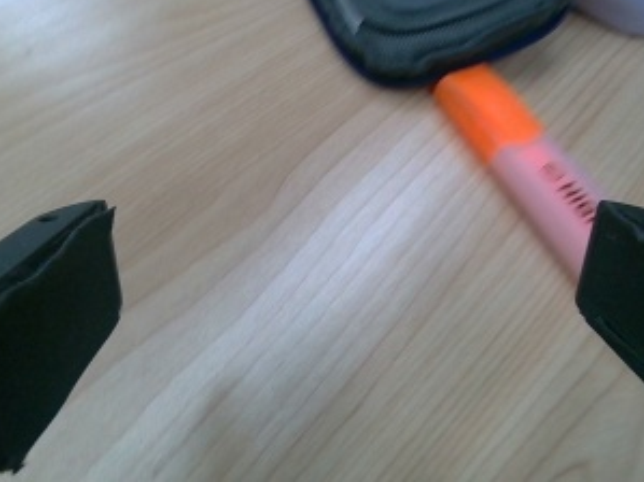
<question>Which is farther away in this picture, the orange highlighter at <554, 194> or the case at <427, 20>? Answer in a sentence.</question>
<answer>Between the orange highlighter at <554, 194> and the case at <427, 20>, the object deeper in the scene is the case.</answer>
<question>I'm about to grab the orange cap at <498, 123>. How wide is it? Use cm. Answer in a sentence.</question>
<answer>The orange cap at <498, 123> has a width of 2.5 centimetres.</answer>
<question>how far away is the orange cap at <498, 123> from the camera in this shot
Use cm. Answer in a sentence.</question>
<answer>The distance from the camera to the orange cap at <498, 123> comes out to 17.1 centimetres.</answer>
